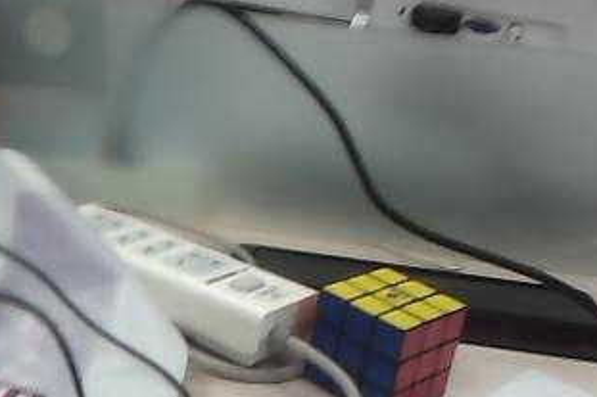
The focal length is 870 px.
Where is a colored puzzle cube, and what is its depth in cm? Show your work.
Pixel: (382, 323)
Edges: (314, 324), (450, 364)
Span in the image = √((450 − 314)² + (364 − 324)²) = 142 px
True span ≈ 7.7 cm
Distance = focal length × true span / span in the image = 870 × 7.7 / 142 = 47.2 cm
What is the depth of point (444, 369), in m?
0.479
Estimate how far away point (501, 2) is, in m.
0.748
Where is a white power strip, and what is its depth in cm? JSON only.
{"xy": [229, 303], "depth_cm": 47.4}
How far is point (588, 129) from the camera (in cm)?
64.0
